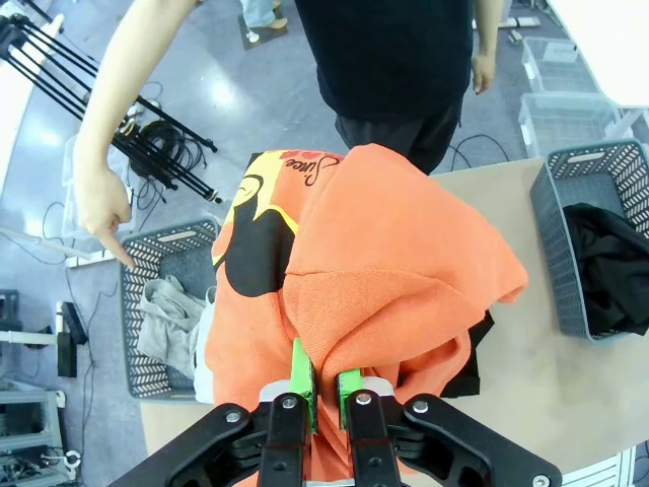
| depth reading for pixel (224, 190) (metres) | 1.78 |
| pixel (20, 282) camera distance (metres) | 2.06 |
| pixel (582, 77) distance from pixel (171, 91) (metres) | 2.42 |
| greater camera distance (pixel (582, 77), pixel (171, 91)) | pixel (171, 91) |
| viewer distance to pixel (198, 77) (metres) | 2.03 |
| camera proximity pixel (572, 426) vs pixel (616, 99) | pixel (572, 426) |
